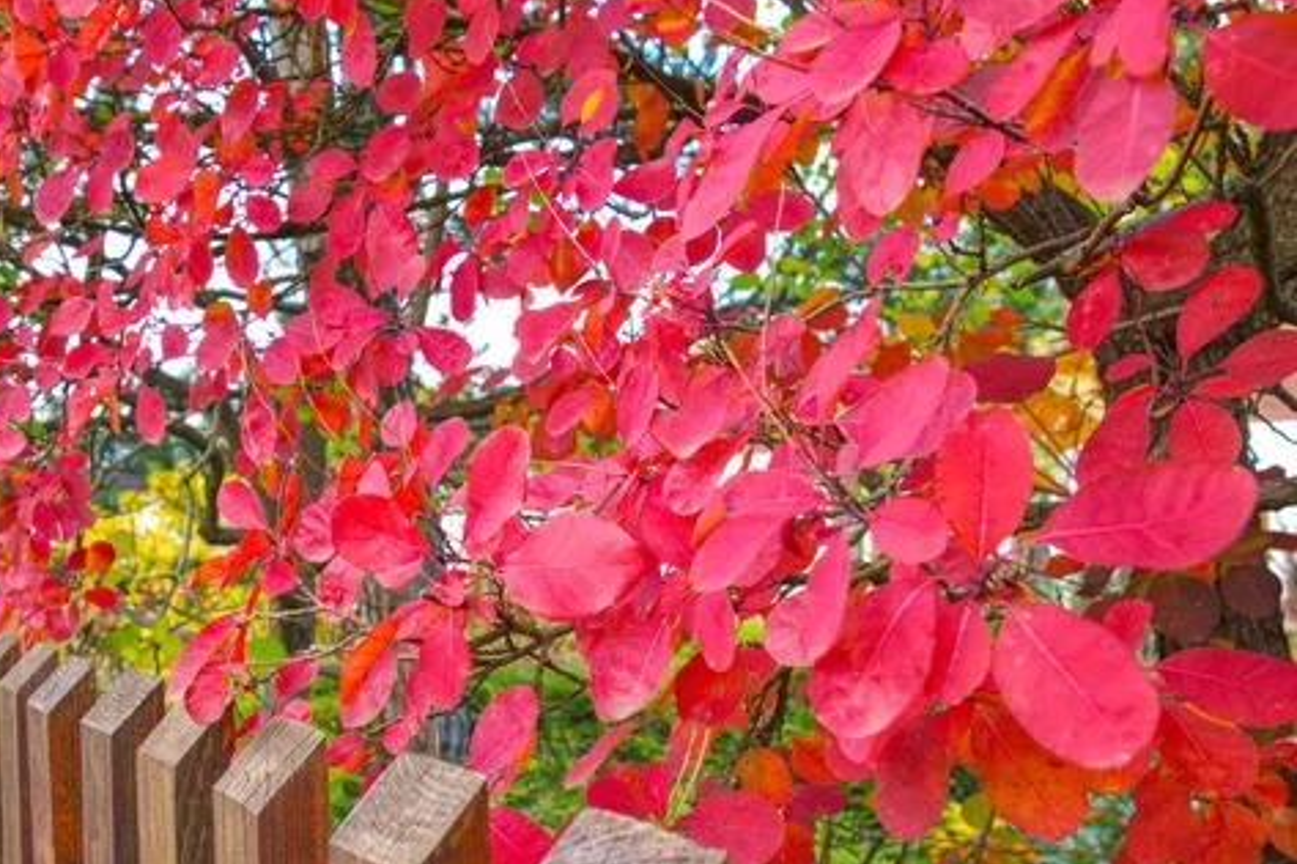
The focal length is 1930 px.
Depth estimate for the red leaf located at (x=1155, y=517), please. 580 millimeters
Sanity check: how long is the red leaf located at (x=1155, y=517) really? 65 millimeters
